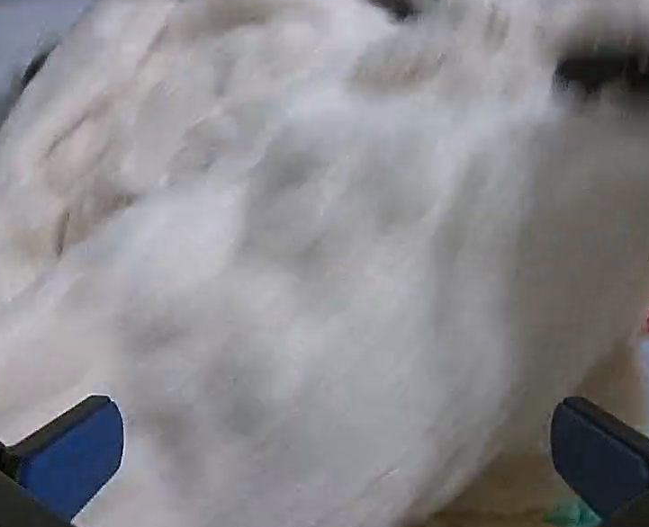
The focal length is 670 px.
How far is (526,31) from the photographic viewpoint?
18.9 centimetres

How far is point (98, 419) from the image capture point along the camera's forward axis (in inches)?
4.70

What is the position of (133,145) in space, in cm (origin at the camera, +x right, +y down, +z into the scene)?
(-8.2, -5.1, 27.9)

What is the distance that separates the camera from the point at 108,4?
1.087 ft

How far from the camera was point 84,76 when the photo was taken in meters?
0.30

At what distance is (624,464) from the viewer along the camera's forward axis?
0.339 ft

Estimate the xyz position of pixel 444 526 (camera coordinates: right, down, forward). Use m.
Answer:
(0.047, 0.103, 0.247)

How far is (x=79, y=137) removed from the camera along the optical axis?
293 millimetres

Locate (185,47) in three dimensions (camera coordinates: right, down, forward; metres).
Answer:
(-0.067, -0.104, 0.308)

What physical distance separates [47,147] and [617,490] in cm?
27.5

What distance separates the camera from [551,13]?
0.19 metres

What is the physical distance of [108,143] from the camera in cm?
28.5

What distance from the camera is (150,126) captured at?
282 mm
